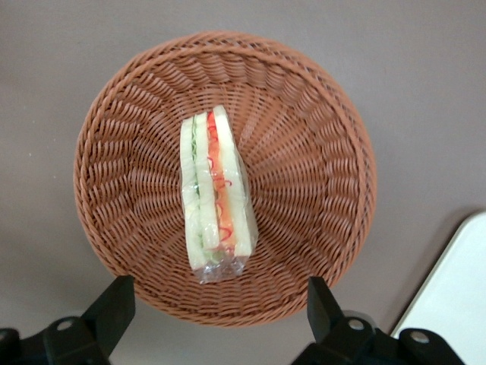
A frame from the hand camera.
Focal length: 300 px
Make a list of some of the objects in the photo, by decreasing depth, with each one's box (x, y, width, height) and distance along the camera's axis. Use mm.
white tray: [392, 212, 94, 153]; 358 mm
brown wicker basket: [74, 32, 302, 294]; 310 mm
wrapped sandwich: [180, 106, 78, 178]; 221 mm

